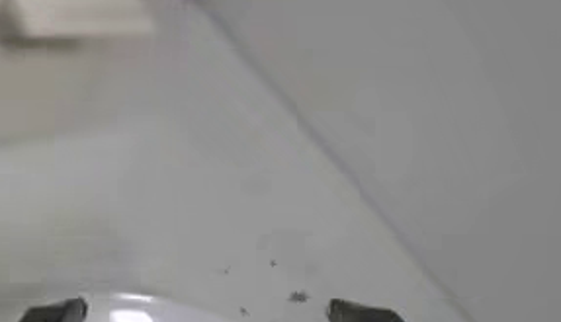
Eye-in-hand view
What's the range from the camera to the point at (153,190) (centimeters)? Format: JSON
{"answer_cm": 42.2}

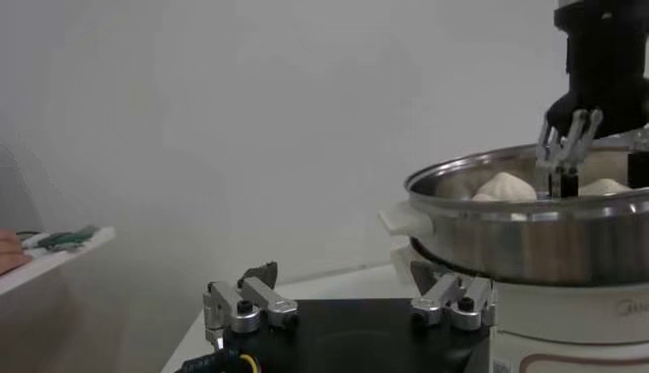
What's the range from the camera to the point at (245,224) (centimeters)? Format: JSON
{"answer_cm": 70.3}

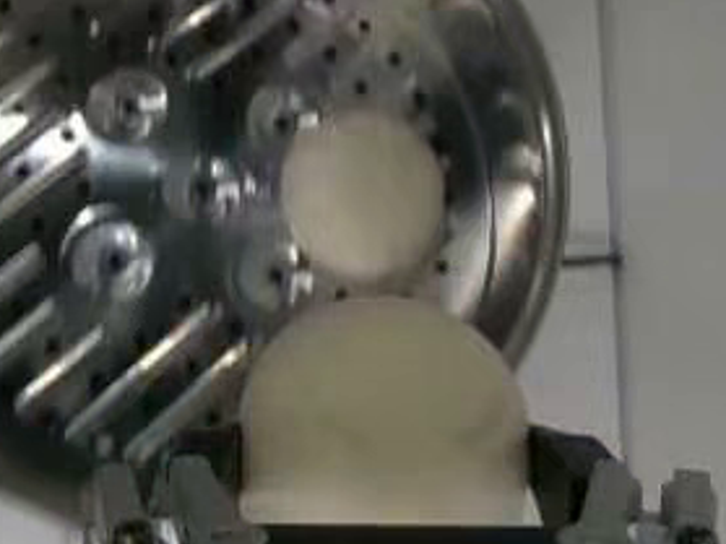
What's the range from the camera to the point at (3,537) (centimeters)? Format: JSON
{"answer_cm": 47.4}

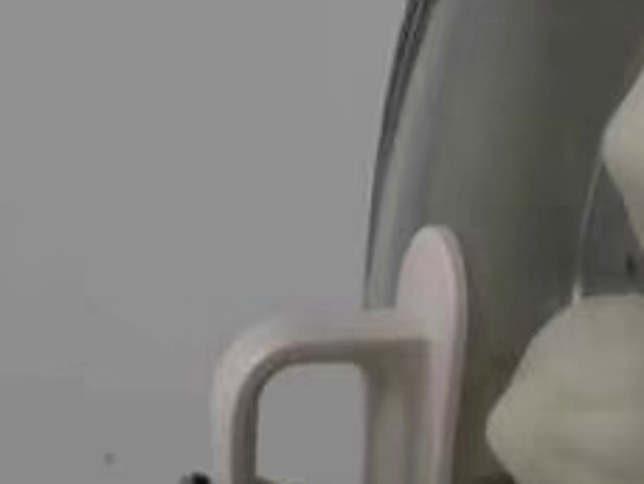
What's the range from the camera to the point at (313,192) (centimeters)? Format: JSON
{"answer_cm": 48.5}

